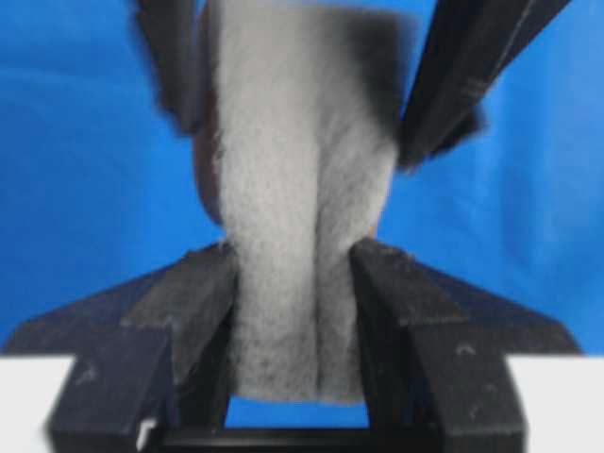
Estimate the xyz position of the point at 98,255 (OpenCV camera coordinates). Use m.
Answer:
(-0.085, 0.014, 0.264)

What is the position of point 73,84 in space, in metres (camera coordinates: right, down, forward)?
(-0.100, -0.063, 0.275)

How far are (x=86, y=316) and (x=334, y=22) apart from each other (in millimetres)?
85

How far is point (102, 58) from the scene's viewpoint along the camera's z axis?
0.278 meters

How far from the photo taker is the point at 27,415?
6.9cm

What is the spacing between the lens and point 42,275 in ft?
0.855

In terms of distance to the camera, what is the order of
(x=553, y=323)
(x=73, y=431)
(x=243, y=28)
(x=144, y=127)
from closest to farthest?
(x=73, y=431), (x=553, y=323), (x=243, y=28), (x=144, y=127)

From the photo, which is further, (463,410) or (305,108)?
(305,108)

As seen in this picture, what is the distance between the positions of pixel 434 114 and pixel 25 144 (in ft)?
0.683

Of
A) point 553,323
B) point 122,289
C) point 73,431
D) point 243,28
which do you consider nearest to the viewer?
point 73,431

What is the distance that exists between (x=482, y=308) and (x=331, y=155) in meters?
0.054

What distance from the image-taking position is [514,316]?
0.311 feet

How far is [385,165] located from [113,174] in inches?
6.49

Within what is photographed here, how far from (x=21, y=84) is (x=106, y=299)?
0.205 metres

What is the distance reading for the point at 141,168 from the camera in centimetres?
27.1

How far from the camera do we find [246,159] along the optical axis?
134 millimetres

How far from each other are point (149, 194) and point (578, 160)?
0.199 m

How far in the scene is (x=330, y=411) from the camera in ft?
0.854

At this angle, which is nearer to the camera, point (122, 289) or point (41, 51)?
point (122, 289)

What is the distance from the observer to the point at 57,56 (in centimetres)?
27.6

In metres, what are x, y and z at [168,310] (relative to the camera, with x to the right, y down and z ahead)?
(-0.021, 0.015, 0.101)

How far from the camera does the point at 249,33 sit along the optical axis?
0.133m

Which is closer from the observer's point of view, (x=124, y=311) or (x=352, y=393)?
(x=124, y=311)
